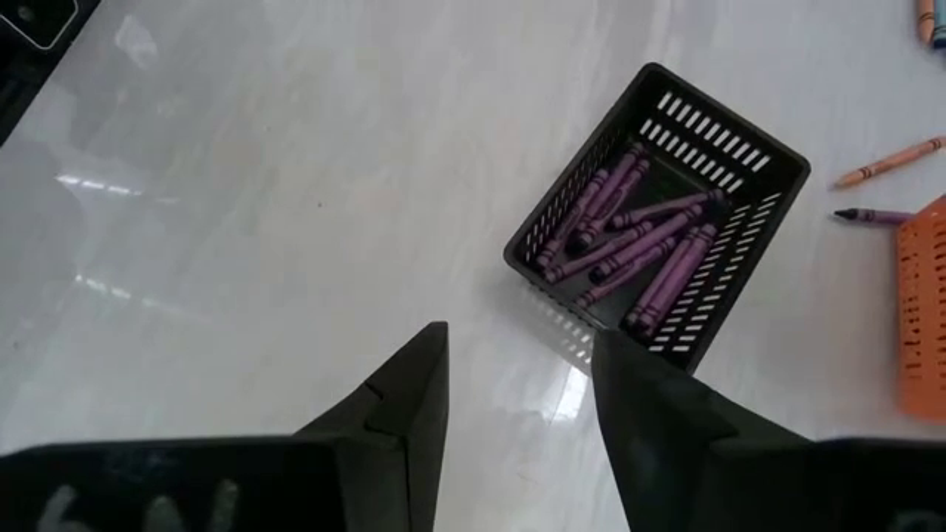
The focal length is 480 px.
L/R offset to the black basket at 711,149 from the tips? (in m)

Right: 0.139 metres.

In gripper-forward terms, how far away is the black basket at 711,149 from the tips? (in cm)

Approximately 21.4 centimetres.

